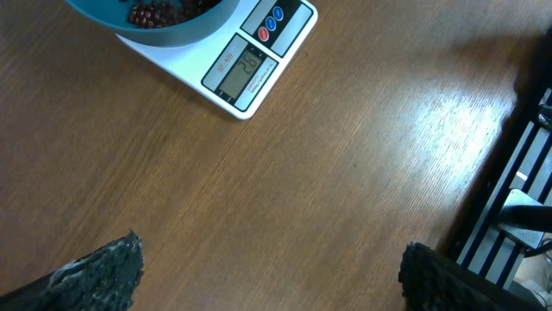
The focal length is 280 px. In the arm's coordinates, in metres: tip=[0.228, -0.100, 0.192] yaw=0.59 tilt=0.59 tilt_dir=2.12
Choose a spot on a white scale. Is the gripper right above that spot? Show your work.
White scale: pixel (230, 65)
Where the gripper would land: (269, 214)
Gap right in the image ≈ -0.043 m
Gap up in the image ≈ 0.155 m
Image right, in the arm's axes = (cos(yaw), sin(yaw)) = (cos(0.59), sin(0.59)) = (0.831, 0.556)
Image up, in the arm's axes = (-sin(yaw), cos(yaw)) = (-0.556, 0.831)
Move = gap right × image right + gap up × image up = -0.043 × (0.831, 0.556) + 0.155 × (-0.556, 0.831) = (-0.122, 0.105) m
New position = tip + move = (0.228, -0.100) + (-0.122, 0.105) = (0.106, 0.005) m
Length of the move = √((-0.122)² + 0.105²) = 0.161 m
Lined up (within 0.02 m)? 0.161 ≥ 0.02, so no
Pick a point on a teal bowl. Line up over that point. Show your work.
Teal bowl: pixel (106, 12)
Where the gripper would land: (269, 214)
Gap right in the image ≈ -0.154 m
Gap up in the image ≈ 0.186 m
Image right, in the arm's axes = (cos(yaw), sin(yaw)) = (cos(0.59), sin(0.59)) = (0.831, 0.556)
Image up, in the arm's axes = (-sin(yaw), cos(yaw)) = (-0.556, 0.831)
Move = gap right × image right + gap up × image up = -0.154 × (0.831, 0.556) + 0.186 × (-0.556, 0.831) = (-0.231, 0.069) m
New position = tip + move = (0.228, -0.100) + (-0.231, 0.069) = (-0.003, -0.031) m
Length of the move = √((-0.231)² + 0.069²) = 0.241 m
Already lined up (within 0.02 m)? 0.241 ≥ 0.02, so no
